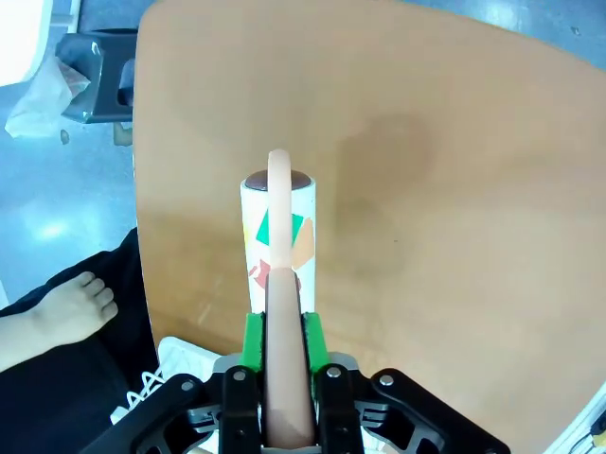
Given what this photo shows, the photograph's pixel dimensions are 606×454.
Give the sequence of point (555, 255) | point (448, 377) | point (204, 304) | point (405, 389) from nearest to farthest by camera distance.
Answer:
point (405, 389), point (555, 255), point (448, 377), point (204, 304)

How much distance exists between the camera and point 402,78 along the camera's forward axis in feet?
0.691

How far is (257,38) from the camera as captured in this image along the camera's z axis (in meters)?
0.224

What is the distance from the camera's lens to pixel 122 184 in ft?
3.282

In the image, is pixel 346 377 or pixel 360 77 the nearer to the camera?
pixel 346 377

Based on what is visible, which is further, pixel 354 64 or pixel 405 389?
pixel 354 64

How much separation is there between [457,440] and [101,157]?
1185 mm

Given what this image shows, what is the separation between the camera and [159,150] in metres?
0.285

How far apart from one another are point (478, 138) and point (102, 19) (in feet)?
3.716

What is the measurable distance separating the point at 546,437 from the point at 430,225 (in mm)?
352

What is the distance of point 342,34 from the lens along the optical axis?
20.9cm

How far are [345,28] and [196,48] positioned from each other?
12.0 cm

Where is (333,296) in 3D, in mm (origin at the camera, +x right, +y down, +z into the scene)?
(27, 56, 299)

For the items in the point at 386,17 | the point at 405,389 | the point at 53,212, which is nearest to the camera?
the point at 405,389

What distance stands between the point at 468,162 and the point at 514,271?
101mm

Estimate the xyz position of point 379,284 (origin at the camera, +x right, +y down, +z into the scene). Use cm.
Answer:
(6.4, 4.3, 28.1)

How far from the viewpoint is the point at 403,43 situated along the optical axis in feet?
0.655

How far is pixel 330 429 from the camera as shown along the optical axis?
0.257 ft

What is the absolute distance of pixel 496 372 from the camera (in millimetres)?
283

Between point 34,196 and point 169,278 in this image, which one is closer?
point 169,278

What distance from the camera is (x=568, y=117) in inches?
7.17

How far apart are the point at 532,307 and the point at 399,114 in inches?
7.90

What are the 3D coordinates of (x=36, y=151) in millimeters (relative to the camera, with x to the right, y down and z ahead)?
(-1084, -330, 1058)
